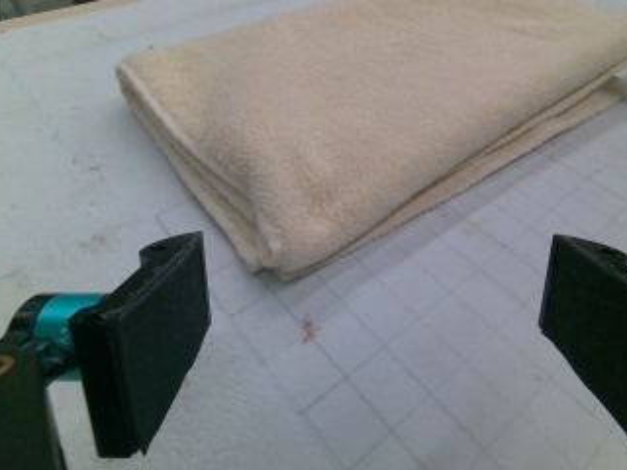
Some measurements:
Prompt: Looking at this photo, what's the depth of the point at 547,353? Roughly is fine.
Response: 6 in, roughly.

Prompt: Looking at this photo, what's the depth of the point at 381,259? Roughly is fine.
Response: 7 in, roughly.

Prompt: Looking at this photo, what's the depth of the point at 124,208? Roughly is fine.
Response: 8 in, roughly.

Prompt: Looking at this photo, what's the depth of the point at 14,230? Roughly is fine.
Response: 8 in, roughly.

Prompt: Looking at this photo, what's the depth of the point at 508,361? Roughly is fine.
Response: 6 in, roughly.

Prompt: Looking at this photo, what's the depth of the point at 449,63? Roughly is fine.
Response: 10 in, roughly.

